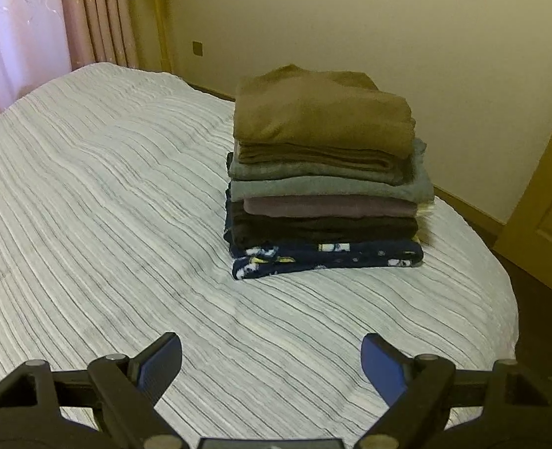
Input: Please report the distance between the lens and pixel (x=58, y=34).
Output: 140.7 cm
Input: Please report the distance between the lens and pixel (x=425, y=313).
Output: 53.5 cm
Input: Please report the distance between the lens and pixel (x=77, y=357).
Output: 47.3 cm
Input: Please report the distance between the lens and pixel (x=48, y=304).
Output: 53.7 cm
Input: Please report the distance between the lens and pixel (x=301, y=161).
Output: 47.8 cm
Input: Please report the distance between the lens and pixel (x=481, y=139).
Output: 126.0 cm
